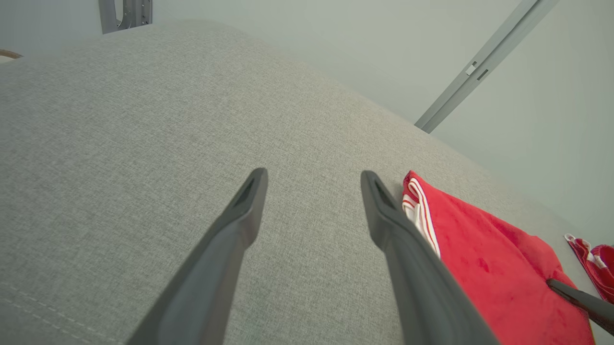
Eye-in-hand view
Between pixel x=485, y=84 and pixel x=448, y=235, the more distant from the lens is pixel x=485, y=84.
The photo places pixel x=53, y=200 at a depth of 13.6 cm.
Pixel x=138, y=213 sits 15.3 cm from the camera.
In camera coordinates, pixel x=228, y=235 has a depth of 7.4 cm.
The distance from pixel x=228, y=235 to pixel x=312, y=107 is 26.3 cm.
